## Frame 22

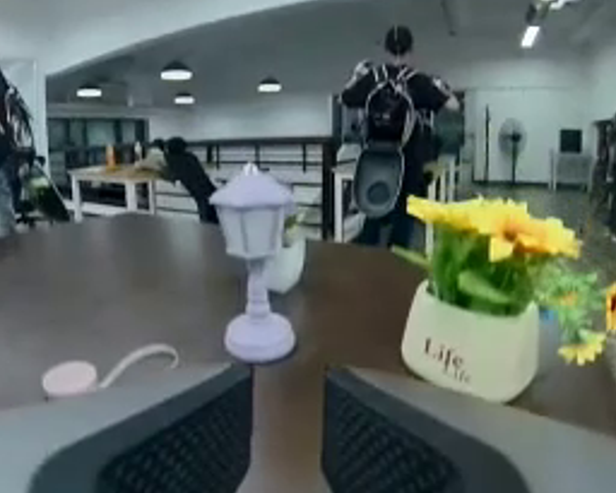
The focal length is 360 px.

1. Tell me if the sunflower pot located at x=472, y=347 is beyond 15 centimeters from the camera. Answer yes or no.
yes
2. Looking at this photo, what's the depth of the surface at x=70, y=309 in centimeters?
approximately 45.2 centimeters
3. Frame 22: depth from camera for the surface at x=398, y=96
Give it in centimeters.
approximately 199.4 centimeters
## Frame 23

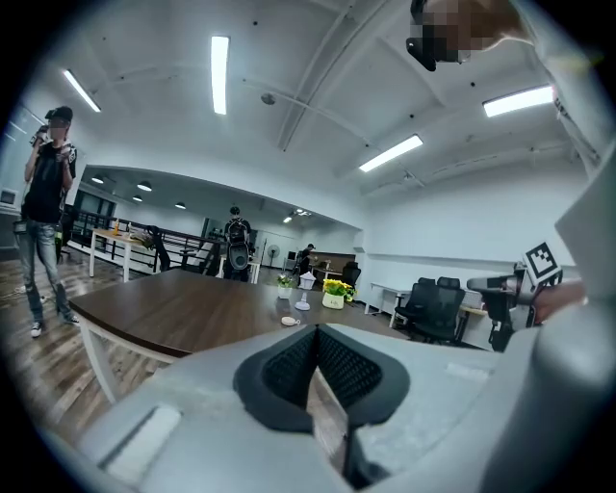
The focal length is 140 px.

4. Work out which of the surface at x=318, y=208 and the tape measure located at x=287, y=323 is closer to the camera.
the tape measure located at x=287, y=323
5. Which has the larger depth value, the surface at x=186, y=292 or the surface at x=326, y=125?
the surface at x=326, y=125
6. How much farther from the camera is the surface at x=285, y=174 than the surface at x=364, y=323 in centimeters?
approximately 234.6 centimeters
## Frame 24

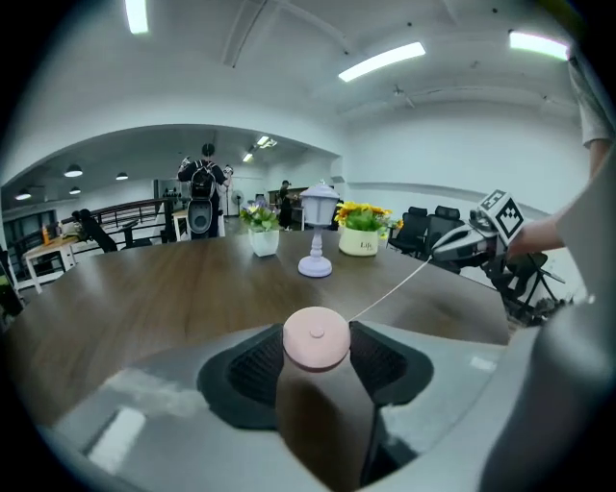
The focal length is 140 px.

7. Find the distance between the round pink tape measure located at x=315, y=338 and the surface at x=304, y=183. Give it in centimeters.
approximately 487.5 centimeters
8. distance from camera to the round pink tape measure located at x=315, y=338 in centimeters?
approximately 8.7 centimeters
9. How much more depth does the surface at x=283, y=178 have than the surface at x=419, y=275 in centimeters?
approximately 460.4 centimeters
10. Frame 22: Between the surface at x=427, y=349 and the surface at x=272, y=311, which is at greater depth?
the surface at x=272, y=311
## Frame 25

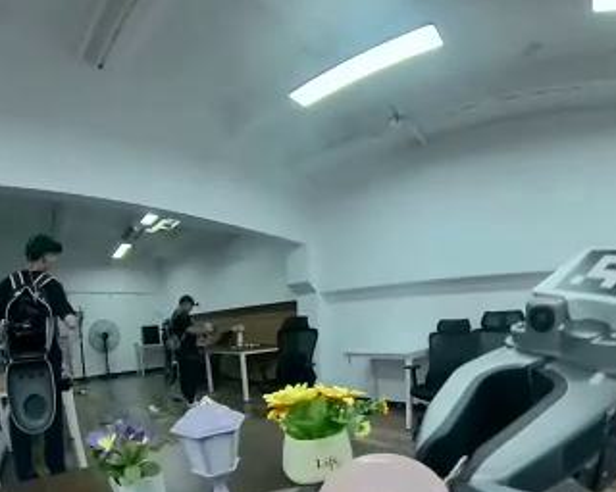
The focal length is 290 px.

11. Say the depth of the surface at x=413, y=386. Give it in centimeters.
approximately 204.5 centimeters
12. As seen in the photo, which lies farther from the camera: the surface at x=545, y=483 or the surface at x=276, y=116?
the surface at x=276, y=116
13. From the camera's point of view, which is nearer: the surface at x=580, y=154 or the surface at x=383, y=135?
the surface at x=580, y=154
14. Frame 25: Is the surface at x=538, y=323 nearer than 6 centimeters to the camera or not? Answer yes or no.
no
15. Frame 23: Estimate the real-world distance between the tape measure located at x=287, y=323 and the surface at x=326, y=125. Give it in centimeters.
approximately 297.8 centimeters
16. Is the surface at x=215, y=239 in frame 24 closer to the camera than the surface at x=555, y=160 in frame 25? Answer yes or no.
yes
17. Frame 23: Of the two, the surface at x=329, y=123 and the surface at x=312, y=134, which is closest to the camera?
the surface at x=329, y=123
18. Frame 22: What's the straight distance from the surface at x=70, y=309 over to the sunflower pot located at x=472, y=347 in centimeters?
approximately 49.1 centimeters
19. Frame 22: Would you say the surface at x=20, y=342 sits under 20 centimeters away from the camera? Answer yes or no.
no
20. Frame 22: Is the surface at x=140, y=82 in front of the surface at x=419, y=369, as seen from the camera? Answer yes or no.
no
